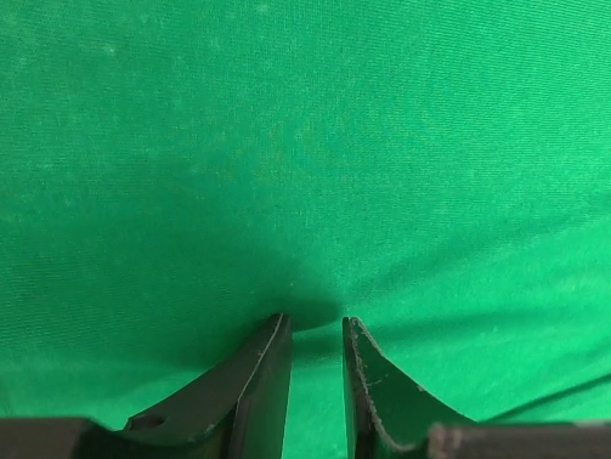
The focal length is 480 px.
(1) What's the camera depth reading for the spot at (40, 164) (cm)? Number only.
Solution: 10.7
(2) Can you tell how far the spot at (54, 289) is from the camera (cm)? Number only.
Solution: 12.1
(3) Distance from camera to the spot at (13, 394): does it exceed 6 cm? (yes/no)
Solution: Yes.
